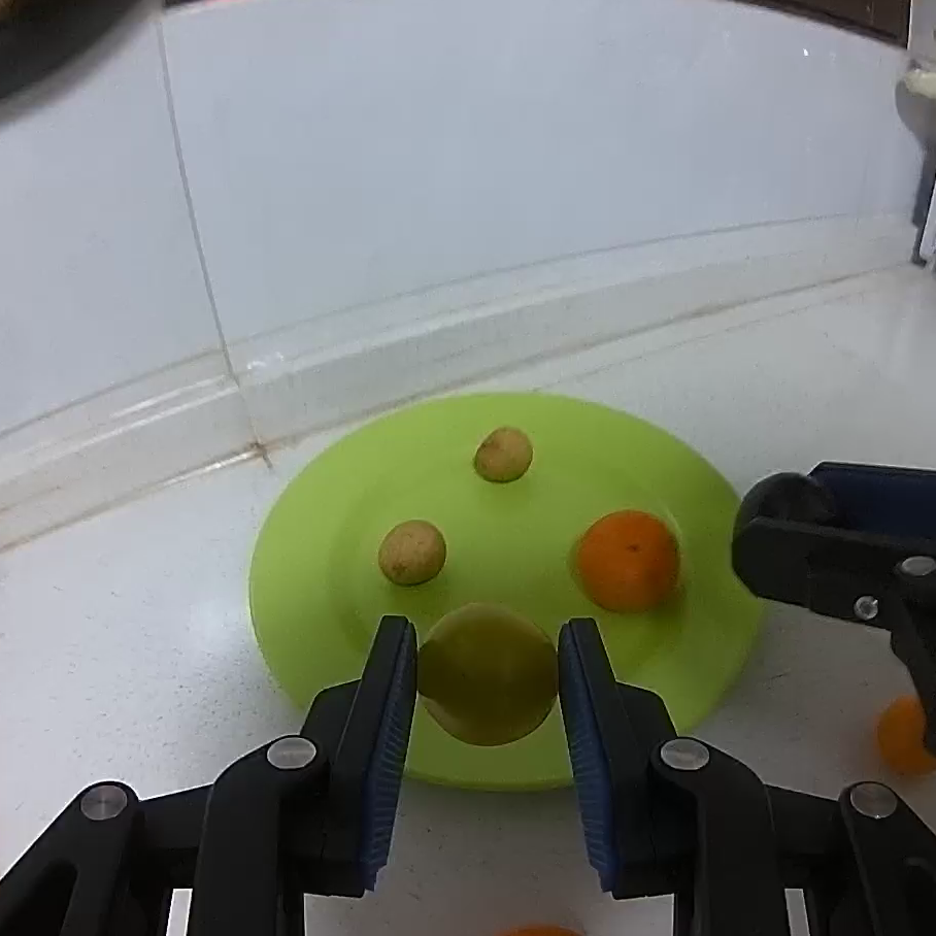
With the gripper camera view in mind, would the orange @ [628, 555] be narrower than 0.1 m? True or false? True.
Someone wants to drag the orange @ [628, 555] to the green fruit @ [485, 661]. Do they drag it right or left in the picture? Left.
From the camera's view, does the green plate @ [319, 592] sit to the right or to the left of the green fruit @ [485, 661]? Left.
